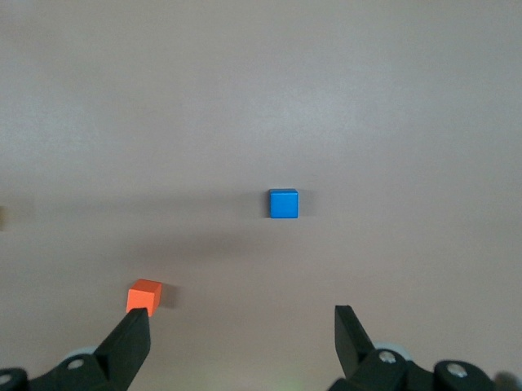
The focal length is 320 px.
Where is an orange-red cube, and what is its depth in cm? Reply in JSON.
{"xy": [145, 292], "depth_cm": 59.8}
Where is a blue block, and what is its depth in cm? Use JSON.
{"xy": [283, 199], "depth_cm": 57.0}
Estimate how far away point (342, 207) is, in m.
0.620
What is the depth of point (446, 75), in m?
0.582
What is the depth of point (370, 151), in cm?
60.4
